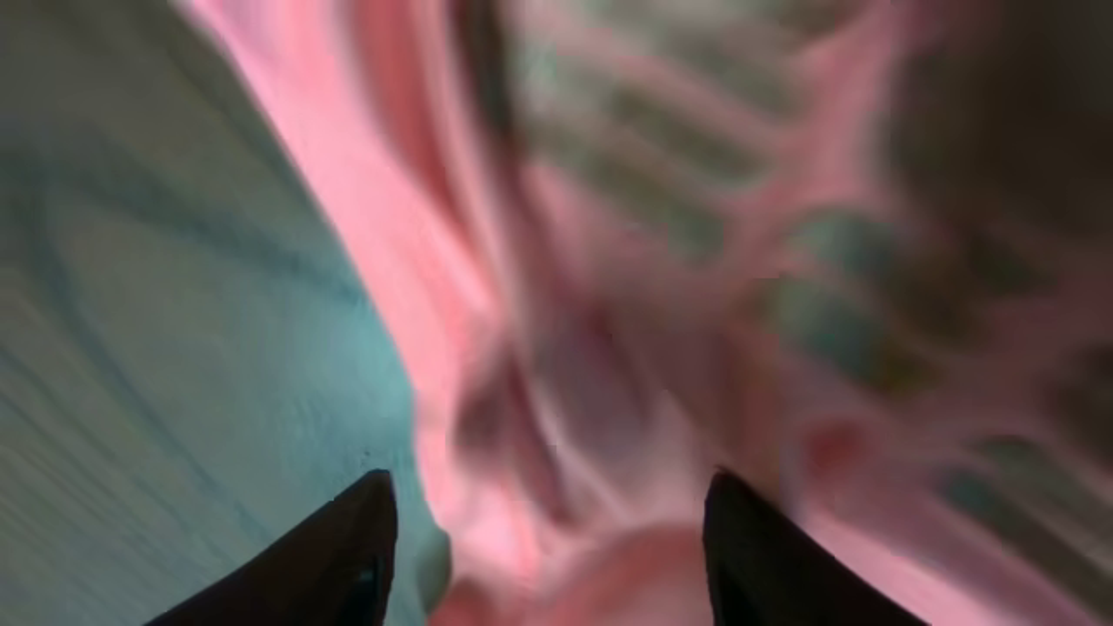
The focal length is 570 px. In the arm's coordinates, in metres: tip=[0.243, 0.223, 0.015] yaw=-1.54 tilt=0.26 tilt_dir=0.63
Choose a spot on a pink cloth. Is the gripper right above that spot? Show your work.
Pink cloth: at (604, 379)
Where the gripper would land: (566, 458)
Gap right in the image: about 0.008 m
Gap up in the image: about 0.017 m
Image right, in the arm's axes = (cos(yaw), sin(yaw)) = (cos(-1.54), sin(-1.54)) = (0.031, -1.000)
Image up, in the arm's axes = (-sin(yaw), cos(yaw)) = (1.000, 0.031)
Move = gap right * image right + gap up * image up = 0.008 * (0.031, -1.000) + 0.017 * (1.000, 0.031) = (0.017, -0.007) m
Target = tip + move = (0.243, 0.223) + (0.017, -0.007) = (0.260, 0.216) m
Distance to move = sqrt(0.017^2 + (-0.007)^2) = 0.018 m
Lined up (within 0.02 m)? 0.018 < 0.02, so yes
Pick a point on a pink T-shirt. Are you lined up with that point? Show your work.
Pink T-shirt: at (720, 225)
Where the gripper would land: (566, 458)
Gap right in the image: about 0.027 m
Gap up in the image: about 0.047 m
Image right, in the arm's axes = (cos(yaw), sin(yaw)) = (cos(-1.54), sin(-1.54)) = (0.031, -1.000)
Image up, in the arm's axes = (-sin(yaw), cos(yaw)) = (1.000, 0.031)
Move = gap right * image right + gap up * image up = 0.027 * (0.031, -1.000) + 0.047 * (1.000, 0.031) = (0.048, -0.026) m
Target = tip + move = (0.243, 0.223) + (0.048, -0.026) = (0.291, 0.197) m
Distance to move = sqrt(0.048^2 + (-0.026)^2) = 0.055 m
Lined up (within 0.02 m)? 0.055 >= 0.02, so no
